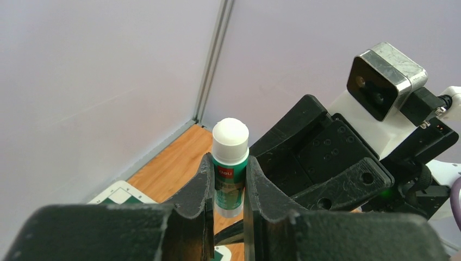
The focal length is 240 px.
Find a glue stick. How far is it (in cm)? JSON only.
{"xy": [229, 149], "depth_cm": 11.0}
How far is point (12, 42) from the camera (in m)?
0.271
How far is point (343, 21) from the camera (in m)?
0.607
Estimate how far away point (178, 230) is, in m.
0.040
